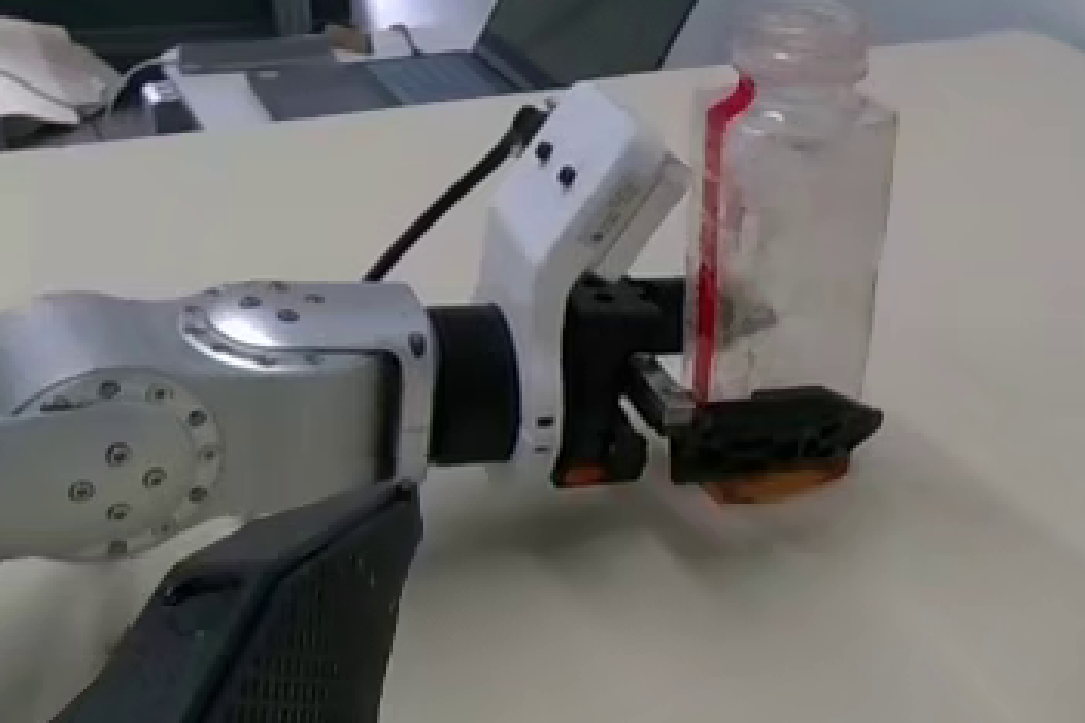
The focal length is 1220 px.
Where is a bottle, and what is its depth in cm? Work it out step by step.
Position in the image: (795, 177)
Opposite edges: (697, 193), (888, 212)
Apparent size = √((888 - 697)² + (212 - 193)²) = 192 px
Physical size ≈ 6.0 cm
Depth = focal length × physical size / apparent size = 1220 × 6.0 / 192 = 38.1 cm
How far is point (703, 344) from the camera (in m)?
0.376
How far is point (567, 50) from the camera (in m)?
1.078
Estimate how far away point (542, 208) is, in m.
0.341
